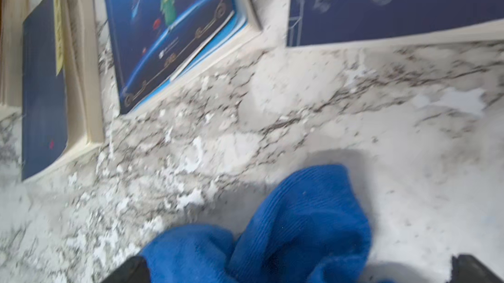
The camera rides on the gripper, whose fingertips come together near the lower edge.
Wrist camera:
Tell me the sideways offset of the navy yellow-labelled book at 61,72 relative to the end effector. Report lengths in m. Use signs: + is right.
-0.225

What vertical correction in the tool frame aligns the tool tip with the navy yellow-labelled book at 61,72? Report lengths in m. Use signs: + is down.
0.022

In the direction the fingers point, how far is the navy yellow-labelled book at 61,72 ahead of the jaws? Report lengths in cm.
21.3

